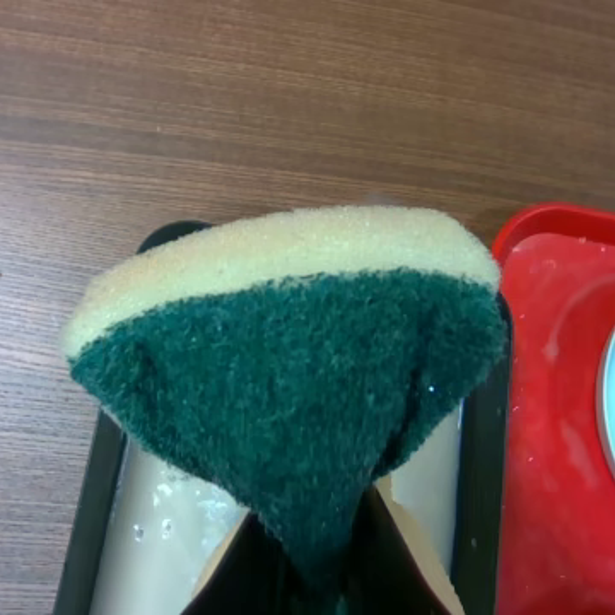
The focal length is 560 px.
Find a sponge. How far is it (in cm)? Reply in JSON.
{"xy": [281, 342], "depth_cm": 5.7}
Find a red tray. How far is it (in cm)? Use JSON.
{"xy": [585, 561], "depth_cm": 29.4}
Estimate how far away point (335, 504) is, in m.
0.07
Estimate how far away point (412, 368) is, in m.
0.06
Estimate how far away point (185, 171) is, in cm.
31.5
